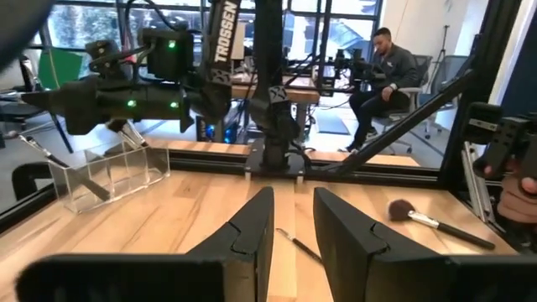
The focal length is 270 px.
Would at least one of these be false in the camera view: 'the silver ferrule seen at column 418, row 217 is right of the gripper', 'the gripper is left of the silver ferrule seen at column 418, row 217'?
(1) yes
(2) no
(2)
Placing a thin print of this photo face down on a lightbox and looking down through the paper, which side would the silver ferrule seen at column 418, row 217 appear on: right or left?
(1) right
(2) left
(2)
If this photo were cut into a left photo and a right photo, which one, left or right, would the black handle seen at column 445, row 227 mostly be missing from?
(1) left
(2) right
(1)
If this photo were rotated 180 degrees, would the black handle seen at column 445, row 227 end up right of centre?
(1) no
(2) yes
(1)
